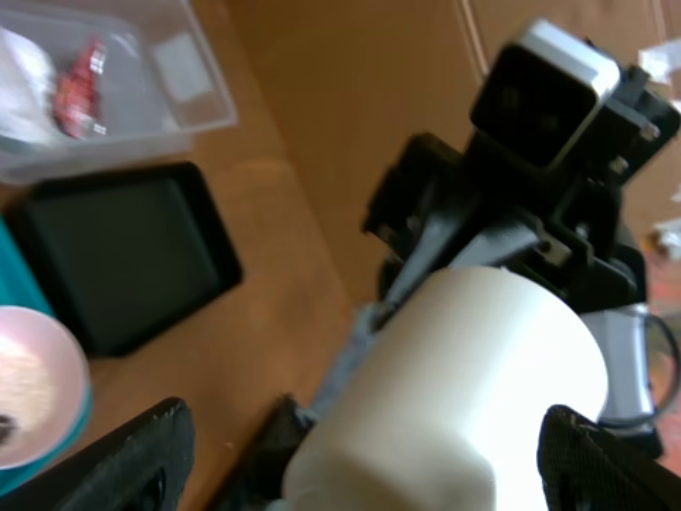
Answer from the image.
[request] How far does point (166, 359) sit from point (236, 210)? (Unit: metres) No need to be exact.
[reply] 0.30 m
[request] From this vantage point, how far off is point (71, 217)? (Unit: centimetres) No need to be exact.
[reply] 50 cm
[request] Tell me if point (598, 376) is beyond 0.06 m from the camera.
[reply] Yes
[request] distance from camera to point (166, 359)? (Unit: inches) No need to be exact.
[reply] 22 in
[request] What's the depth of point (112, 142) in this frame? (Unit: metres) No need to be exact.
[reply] 0.46 m
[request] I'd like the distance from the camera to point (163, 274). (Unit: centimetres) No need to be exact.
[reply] 59 cm
